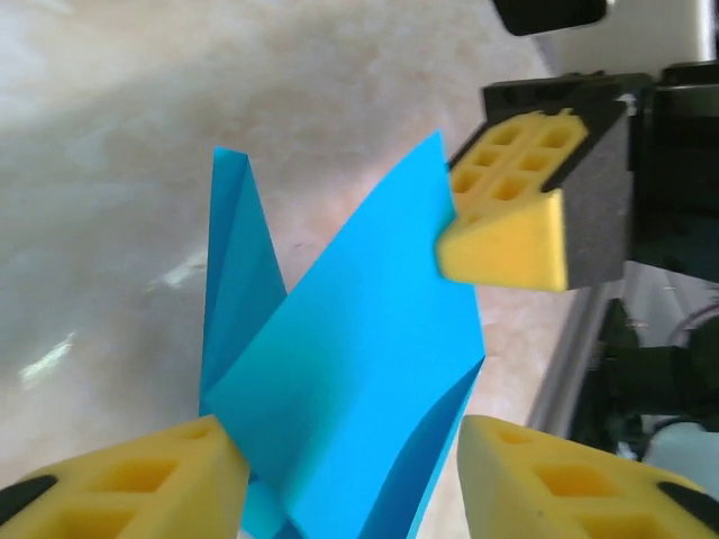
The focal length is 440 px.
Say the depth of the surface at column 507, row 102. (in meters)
0.15
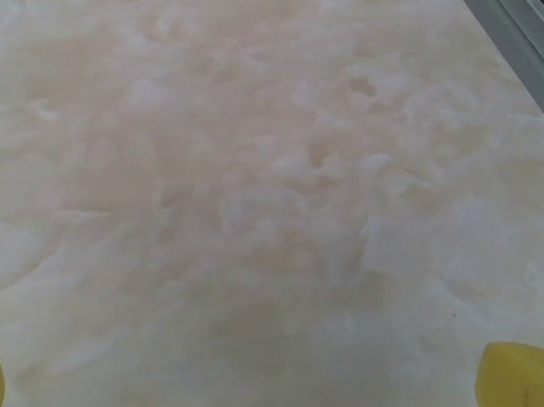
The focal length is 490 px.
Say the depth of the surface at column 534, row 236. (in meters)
0.22
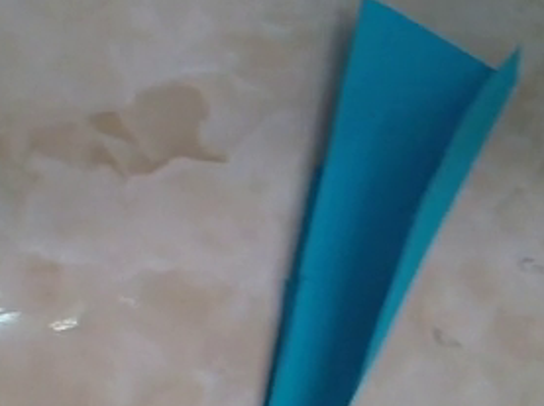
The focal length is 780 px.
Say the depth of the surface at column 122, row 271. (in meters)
0.22
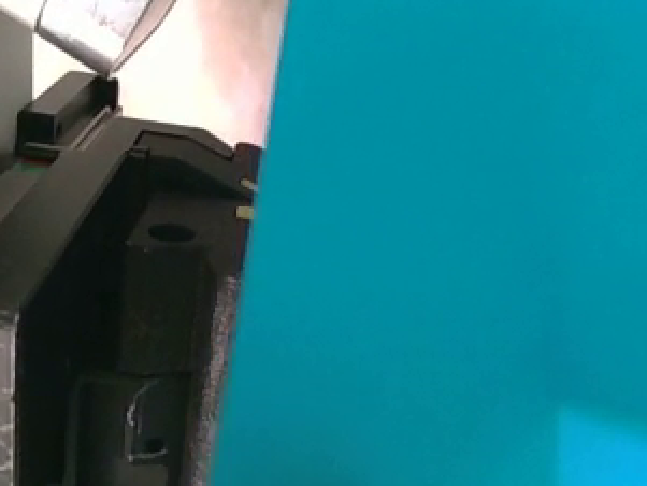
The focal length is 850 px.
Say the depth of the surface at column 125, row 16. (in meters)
0.08
